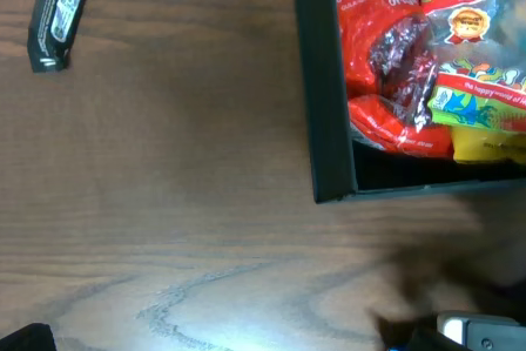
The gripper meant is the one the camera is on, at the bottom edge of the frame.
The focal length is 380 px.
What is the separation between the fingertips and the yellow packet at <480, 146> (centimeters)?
25.1
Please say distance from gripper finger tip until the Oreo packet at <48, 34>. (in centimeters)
28.0
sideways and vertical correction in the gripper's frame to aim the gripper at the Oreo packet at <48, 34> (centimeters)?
left: 13.2, up: 6.7
